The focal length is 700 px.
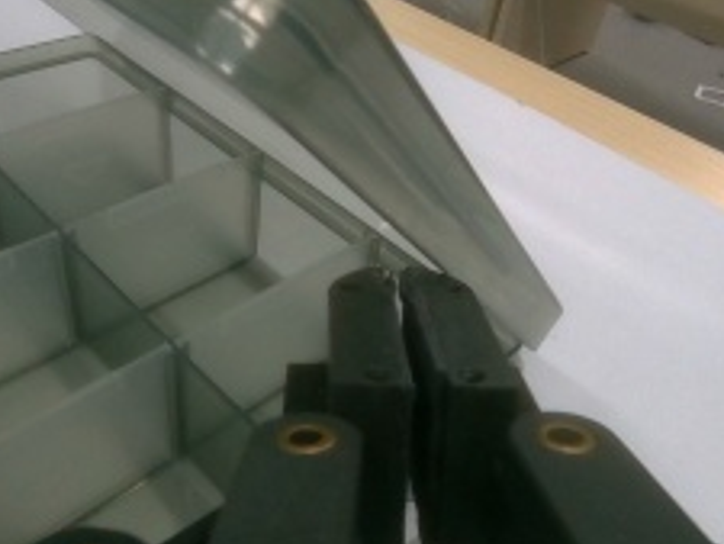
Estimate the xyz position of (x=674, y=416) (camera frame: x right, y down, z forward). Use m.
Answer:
(0.093, 0.043, 0.212)

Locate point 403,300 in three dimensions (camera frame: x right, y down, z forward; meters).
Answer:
(0.006, 0.004, 0.096)

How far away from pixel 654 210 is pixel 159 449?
0.22 m

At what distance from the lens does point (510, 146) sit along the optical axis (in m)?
0.32

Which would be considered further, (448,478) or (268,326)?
(268,326)

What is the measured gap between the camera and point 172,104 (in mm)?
232

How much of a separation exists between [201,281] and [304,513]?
0.551 feet

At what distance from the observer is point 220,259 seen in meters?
0.22

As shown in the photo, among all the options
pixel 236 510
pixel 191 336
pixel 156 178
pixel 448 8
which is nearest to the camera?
pixel 236 510

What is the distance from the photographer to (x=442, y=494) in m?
0.08

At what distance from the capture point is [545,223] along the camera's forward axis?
276 mm

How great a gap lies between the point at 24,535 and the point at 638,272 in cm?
21.7

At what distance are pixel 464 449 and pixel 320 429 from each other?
0.02 m

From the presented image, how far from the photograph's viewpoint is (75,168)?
0.721 ft

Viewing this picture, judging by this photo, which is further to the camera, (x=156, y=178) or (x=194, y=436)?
(x=156, y=178)

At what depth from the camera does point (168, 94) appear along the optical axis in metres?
0.23

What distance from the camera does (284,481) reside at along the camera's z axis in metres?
0.06

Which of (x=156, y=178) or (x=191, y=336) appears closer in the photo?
(x=191, y=336)

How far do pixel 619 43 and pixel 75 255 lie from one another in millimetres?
2293

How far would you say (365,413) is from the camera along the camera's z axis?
75 millimetres

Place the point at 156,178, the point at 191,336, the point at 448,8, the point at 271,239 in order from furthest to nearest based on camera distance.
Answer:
the point at 448,8 → the point at 156,178 → the point at 271,239 → the point at 191,336

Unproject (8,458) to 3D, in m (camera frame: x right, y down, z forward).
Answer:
(-0.067, 0.035, 0.128)

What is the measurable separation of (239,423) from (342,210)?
72 mm
